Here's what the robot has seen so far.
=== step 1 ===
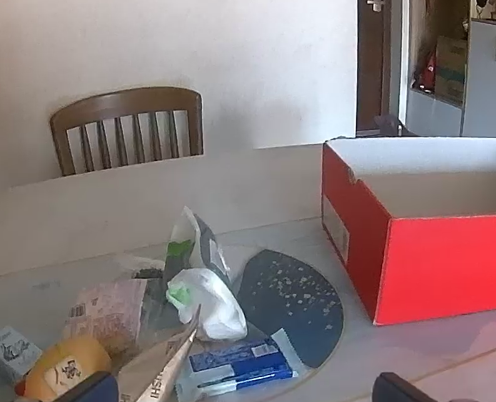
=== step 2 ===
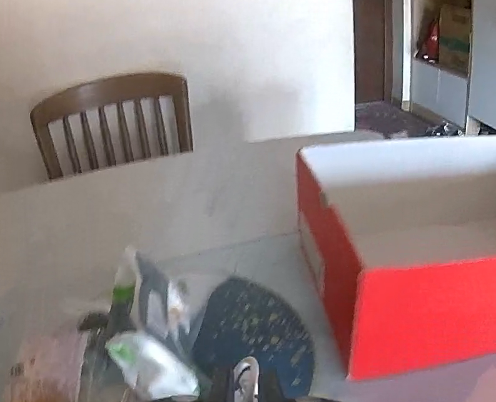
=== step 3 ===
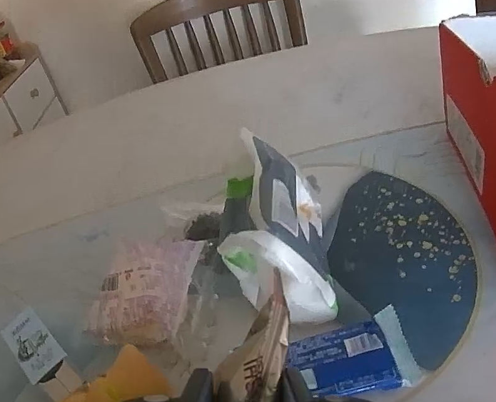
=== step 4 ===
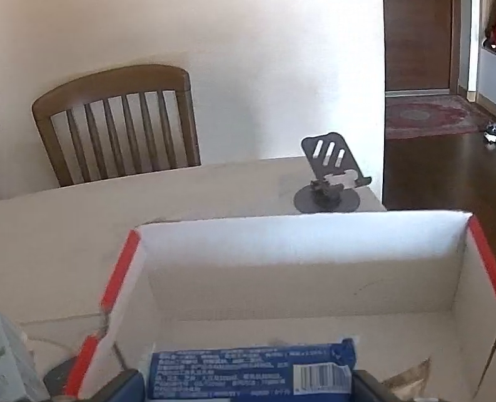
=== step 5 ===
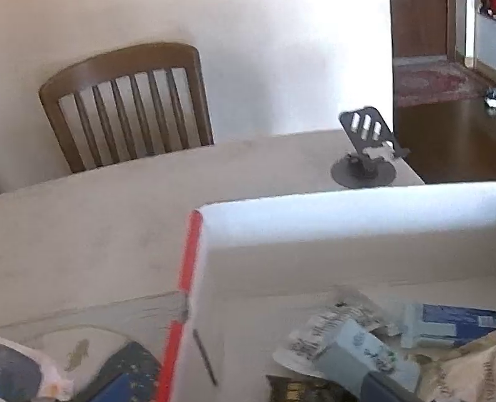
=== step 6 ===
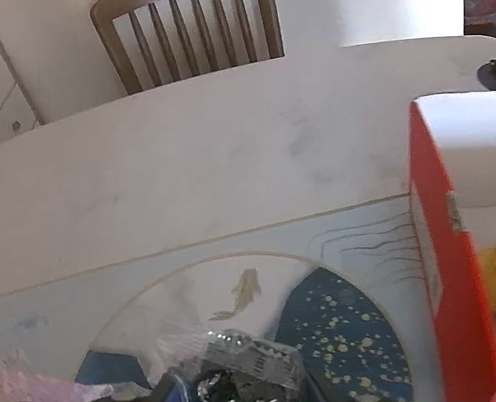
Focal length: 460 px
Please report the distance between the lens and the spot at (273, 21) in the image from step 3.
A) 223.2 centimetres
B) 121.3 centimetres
B
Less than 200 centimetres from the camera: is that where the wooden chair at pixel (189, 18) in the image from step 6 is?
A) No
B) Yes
B
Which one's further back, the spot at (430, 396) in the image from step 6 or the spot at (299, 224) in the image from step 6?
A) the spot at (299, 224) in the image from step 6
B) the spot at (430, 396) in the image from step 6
A
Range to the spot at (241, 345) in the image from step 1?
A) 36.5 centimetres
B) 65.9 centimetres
A
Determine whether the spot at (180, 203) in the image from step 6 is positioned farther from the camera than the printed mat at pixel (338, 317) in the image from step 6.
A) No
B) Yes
B
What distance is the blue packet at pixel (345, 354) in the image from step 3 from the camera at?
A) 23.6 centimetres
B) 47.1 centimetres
A
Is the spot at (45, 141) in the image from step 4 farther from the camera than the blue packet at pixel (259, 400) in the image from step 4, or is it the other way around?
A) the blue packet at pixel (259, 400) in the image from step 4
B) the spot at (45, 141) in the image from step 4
B
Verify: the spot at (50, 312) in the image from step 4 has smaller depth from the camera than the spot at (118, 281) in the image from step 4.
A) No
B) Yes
A
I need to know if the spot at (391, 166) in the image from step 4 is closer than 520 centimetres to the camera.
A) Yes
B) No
A
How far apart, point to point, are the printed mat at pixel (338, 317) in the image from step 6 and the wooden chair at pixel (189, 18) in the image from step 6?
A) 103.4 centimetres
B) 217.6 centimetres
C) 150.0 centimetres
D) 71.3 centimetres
A
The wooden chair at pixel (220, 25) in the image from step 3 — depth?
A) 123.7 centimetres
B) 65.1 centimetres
A
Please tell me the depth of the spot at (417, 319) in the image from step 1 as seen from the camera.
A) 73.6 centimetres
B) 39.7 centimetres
B
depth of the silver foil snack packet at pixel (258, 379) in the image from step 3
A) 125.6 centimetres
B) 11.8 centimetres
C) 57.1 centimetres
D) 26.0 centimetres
B
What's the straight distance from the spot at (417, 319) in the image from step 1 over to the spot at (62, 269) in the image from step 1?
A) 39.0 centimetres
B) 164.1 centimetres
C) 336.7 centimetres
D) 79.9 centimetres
A
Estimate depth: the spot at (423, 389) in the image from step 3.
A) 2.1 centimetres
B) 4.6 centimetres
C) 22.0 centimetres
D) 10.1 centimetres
C
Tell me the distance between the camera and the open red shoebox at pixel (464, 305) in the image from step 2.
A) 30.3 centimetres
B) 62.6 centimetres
A
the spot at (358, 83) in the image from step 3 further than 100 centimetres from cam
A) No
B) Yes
A
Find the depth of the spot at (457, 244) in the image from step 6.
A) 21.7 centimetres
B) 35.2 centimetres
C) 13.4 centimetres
A
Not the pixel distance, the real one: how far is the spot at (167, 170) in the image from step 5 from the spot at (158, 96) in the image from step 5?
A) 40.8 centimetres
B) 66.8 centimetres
B
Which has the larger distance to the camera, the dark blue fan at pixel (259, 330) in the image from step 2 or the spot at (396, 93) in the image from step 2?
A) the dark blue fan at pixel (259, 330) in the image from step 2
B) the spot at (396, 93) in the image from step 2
B
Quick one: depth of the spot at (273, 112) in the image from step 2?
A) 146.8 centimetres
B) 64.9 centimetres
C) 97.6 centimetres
A
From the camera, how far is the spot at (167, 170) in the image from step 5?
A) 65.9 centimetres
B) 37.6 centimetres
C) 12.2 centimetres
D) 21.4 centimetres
A
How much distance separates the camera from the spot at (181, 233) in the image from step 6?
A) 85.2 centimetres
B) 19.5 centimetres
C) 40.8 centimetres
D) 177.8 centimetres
C
